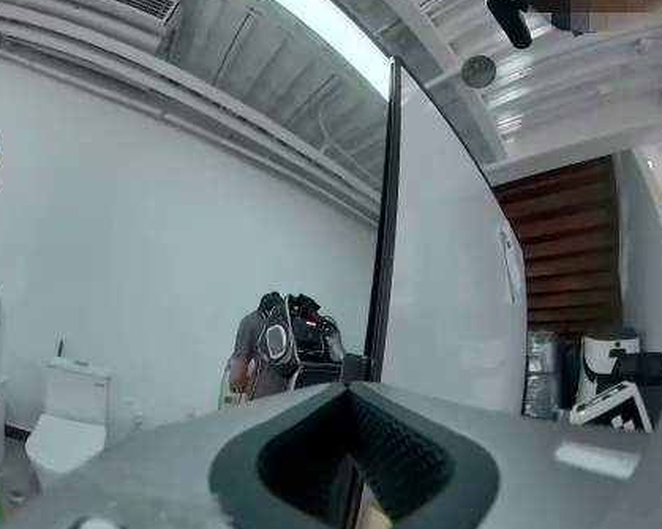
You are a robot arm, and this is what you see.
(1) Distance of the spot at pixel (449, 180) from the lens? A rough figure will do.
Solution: about 44 centimeters
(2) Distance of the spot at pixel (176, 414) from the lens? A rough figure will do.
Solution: about 134 centimeters
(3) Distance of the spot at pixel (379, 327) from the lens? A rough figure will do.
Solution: about 25 centimeters
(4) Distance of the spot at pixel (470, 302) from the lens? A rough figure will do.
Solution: about 44 centimeters
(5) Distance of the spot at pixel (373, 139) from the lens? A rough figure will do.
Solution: about 193 centimeters
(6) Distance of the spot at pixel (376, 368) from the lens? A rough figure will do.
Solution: about 24 centimeters
